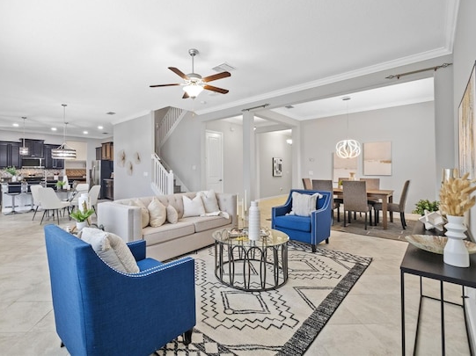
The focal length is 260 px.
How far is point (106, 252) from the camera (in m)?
1.627
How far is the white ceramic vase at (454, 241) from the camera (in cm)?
137.3
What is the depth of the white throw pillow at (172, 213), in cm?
374.2
